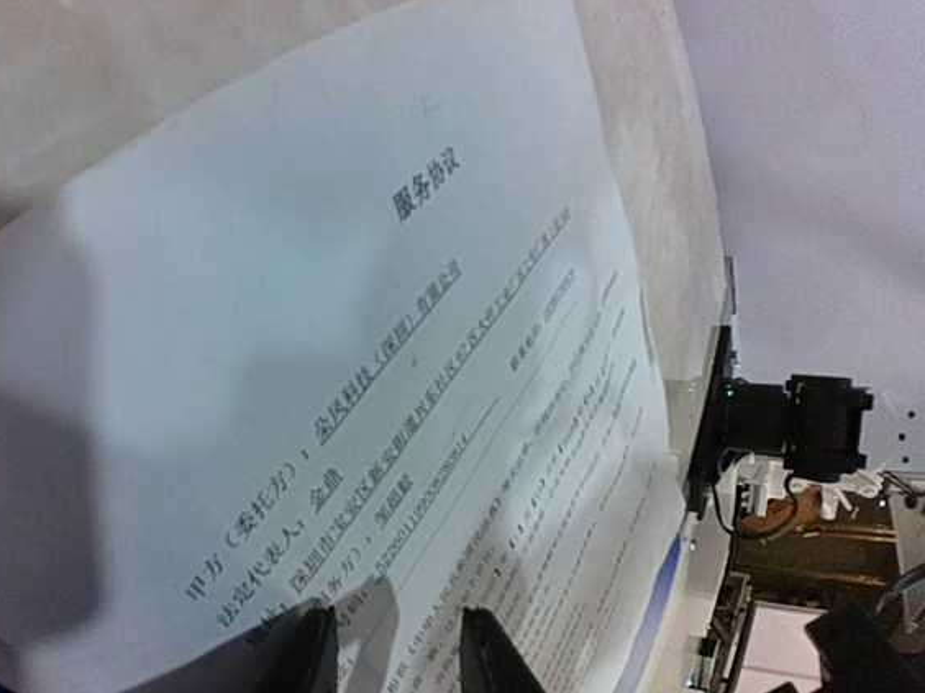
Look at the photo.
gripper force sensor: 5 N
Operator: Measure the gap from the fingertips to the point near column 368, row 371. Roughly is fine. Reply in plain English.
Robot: The point near column 368, row 371 lies roughly 2 inches from the fingertips.
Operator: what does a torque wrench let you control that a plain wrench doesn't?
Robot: how tightly a fastener is turned
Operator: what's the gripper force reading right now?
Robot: 5 N
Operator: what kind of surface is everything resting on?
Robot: a pale, light-coloured tabletop
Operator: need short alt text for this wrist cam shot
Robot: A printed Chinese service agreement lies in front of a dark gripper, with black equipment off to the right.
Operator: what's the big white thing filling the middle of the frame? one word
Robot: paper
